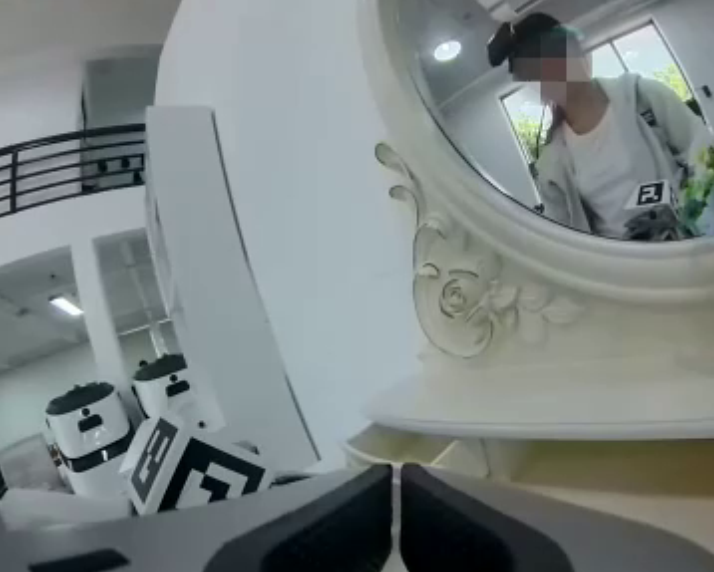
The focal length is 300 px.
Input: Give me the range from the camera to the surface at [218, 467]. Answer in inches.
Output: 6.2 inches
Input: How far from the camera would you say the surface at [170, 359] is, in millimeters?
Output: 2022 millimeters
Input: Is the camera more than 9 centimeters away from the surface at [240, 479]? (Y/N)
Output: Y
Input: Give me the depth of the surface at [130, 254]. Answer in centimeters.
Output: 316.5 centimeters
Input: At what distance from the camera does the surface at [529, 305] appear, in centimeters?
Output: 28.5 centimeters
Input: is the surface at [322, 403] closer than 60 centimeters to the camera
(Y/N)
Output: N
